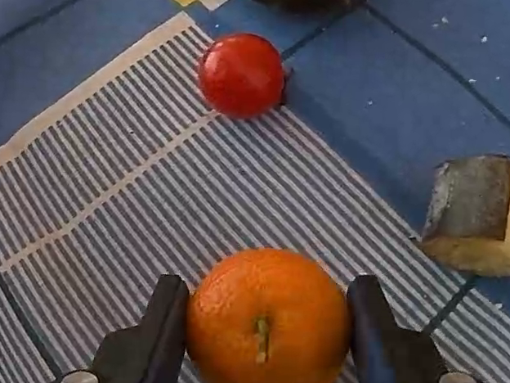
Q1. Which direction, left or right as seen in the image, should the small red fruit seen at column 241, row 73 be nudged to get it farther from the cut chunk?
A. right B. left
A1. B. left

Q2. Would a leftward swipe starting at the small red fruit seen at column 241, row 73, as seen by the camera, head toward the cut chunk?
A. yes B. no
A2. B. no

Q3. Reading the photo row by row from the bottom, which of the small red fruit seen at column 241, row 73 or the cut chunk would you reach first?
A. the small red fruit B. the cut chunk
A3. B. the cut chunk

